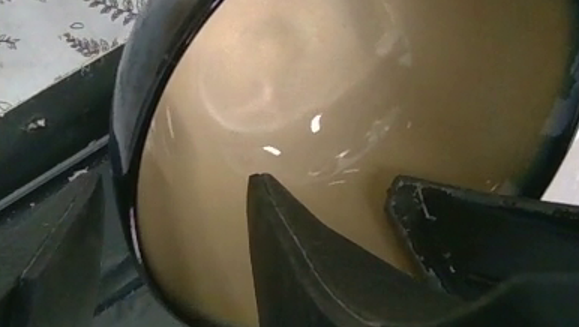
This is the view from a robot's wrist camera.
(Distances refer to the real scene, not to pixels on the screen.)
How far are the spot at pixel (x=488, y=15) and the spot at pixel (x=47, y=71) from each other?
162 millimeters
What distance separates the spot at pixel (x=411, y=206) from the camera?
197 millimeters
What is the distance between the spot at pixel (x=473, y=111) and the spot at pixel (x=495, y=78), measured point to point?
12 millimeters
What's the z-distance of the spot at pixel (x=495, y=78) from the camera?
182 millimeters
How far away from the viewer does the spot at pixel (x=17, y=323) sit?
67 millimeters
